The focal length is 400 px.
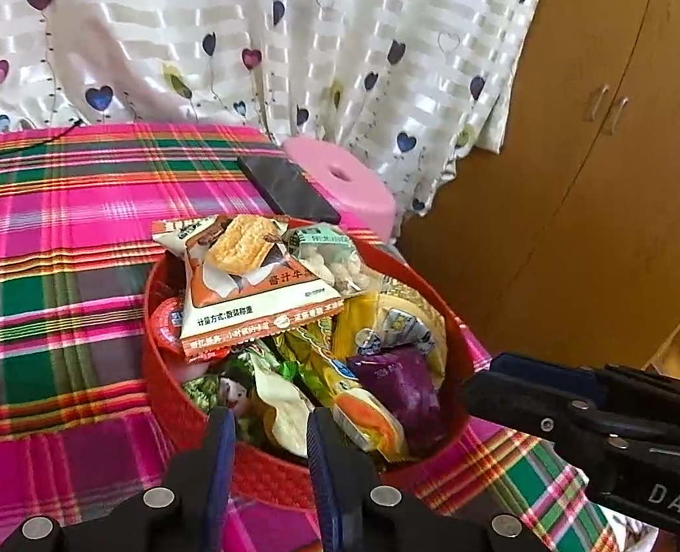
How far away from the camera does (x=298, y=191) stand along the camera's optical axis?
47.8 cm

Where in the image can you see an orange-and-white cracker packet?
[250, 299]

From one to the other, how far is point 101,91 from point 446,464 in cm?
68.9

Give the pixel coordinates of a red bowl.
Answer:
(198,416)

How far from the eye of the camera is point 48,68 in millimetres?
471

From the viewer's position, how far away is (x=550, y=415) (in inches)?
4.80

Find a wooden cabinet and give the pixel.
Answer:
(596, 142)

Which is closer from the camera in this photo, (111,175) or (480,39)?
(111,175)

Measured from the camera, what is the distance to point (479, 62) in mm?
814

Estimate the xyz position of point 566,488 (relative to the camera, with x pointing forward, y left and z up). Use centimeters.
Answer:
(27.1, -20.6, -17.1)

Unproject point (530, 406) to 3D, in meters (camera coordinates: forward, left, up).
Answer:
(0.129, -0.071, -0.045)

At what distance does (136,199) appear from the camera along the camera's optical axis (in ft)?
1.196

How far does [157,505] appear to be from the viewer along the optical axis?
0.066 m

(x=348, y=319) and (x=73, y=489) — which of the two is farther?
(x=348, y=319)

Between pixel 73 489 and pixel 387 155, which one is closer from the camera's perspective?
pixel 73 489

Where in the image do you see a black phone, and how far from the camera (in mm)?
(289, 191), 471 mm

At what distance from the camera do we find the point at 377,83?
2.714 ft

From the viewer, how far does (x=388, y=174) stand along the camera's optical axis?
95.2cm

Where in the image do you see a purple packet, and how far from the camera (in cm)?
(397, 387), 20.6 cm

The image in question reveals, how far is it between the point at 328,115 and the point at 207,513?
854mm

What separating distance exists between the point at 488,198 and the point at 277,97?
1.915ft

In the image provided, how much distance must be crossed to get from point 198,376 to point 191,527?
0.490 ft
